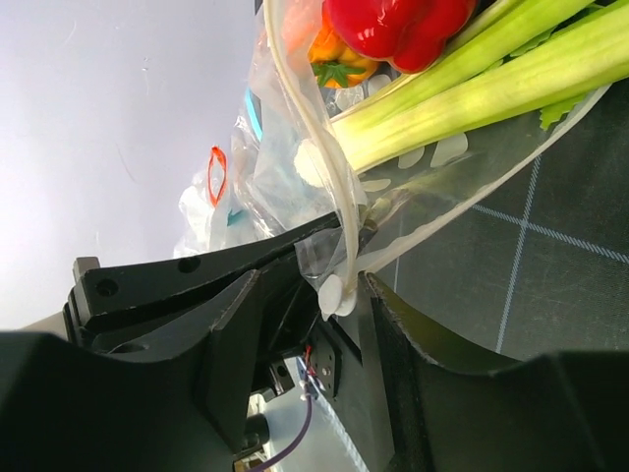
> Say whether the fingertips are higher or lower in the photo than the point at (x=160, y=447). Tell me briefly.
In the photo, the fingertips appear higher than the point at (x=160, y=447).
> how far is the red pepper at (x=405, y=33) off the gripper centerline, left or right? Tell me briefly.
About 4.3 cm right.
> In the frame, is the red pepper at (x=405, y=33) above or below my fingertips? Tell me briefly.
The red pepper at (x=405, y=33) appears above the fingertips in the frame.
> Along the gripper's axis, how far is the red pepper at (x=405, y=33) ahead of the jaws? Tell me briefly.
Approx. 9.8 cm.
